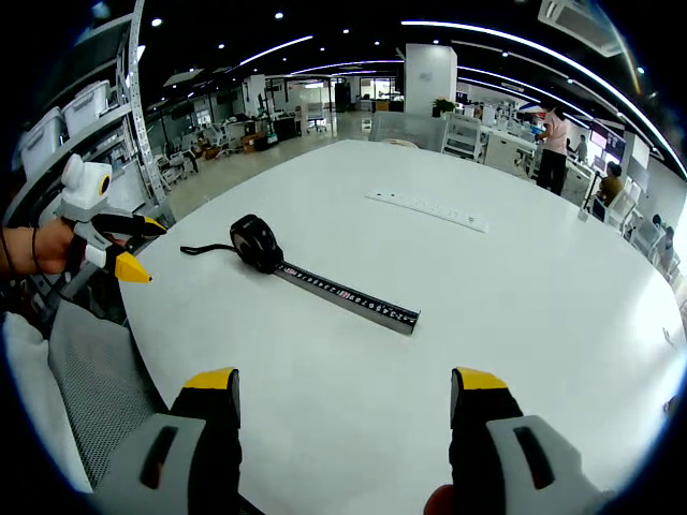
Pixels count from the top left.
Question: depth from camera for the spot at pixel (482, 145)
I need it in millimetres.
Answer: ~2341 millimetres

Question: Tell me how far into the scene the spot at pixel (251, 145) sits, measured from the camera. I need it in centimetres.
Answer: ~400.8 centimetres

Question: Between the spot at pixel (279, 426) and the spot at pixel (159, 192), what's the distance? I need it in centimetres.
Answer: ~109.6 centimetres

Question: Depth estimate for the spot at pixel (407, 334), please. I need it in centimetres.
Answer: ~26.9 centimetres

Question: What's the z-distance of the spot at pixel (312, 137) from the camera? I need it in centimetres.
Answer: ~450.8 centimetres

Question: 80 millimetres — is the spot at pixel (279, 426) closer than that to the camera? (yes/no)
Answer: no

